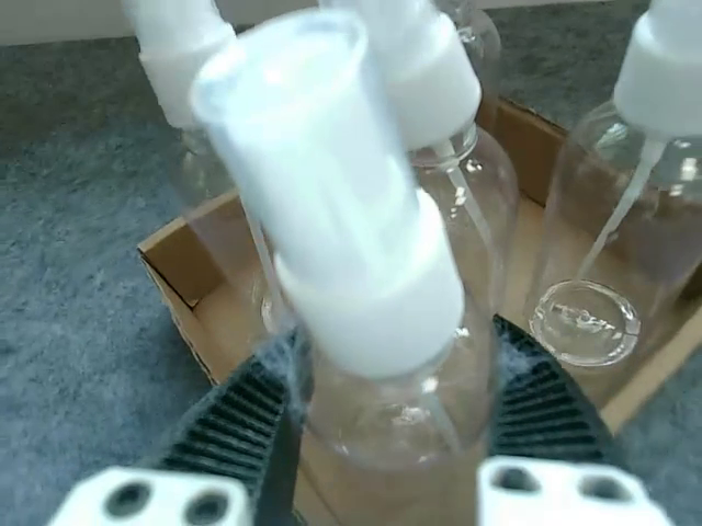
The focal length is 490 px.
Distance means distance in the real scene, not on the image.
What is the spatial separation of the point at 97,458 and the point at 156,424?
0.03 metres

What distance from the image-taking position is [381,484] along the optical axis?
0.17 meters

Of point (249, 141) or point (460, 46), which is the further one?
point (460, 46)

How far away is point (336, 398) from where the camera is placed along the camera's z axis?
4.02 inches

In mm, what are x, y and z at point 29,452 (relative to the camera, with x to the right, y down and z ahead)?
(-129, 76, 198)

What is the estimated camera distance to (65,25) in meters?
0.39

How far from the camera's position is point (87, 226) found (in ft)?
0.88

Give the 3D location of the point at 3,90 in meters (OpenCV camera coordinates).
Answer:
(-0.262, -0.129, 0.373)

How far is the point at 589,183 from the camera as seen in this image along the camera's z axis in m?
0.12

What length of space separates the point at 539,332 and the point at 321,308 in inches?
5.03

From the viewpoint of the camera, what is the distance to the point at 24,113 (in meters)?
0.35

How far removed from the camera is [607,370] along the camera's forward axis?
17.6 cm

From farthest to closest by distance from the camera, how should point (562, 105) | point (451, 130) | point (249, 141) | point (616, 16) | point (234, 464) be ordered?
point (616, 16), point (562, 105), point (451, 130), point (234, 464), point (249, 141)

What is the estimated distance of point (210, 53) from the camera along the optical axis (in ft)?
0.39

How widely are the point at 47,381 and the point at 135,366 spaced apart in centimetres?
4.0

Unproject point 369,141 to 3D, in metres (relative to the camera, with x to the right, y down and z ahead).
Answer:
(0.003, -0.017, 0.069)

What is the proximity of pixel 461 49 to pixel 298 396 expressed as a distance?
0.263 feet

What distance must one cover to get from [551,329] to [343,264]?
12.7cm

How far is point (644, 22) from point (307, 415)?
0.10 m

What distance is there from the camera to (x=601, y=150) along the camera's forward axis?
0.12 meters

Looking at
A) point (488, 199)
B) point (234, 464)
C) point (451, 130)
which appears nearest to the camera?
point (234, 464)

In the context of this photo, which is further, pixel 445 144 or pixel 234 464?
pixel 445 144
